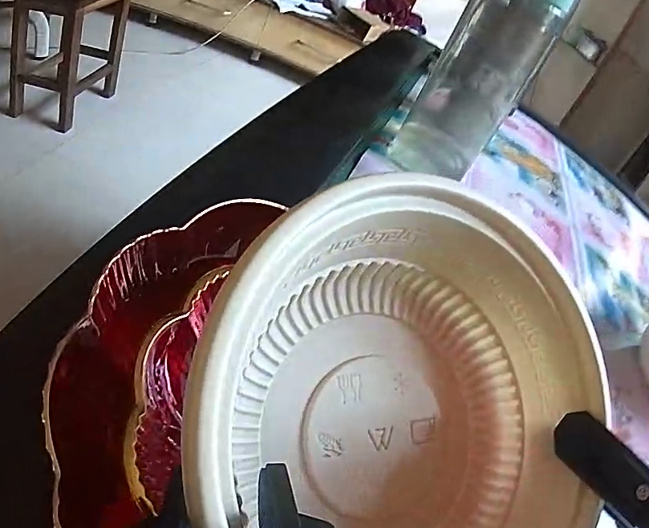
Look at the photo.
Query: Tell me which of point column 344, row 6 and point column 50, row 326 is more distant from the lens.
Result: Point column 344, row 6
Query: Locate a cream bowl and estimate the distance from the camera (centimeters).
Result: column 399, row 387, 16 cm
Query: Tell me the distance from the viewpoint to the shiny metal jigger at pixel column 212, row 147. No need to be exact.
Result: No shiny metal jigger in view, so I can't say.
